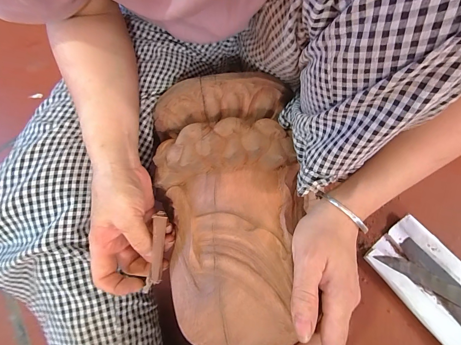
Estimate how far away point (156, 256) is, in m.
0.260
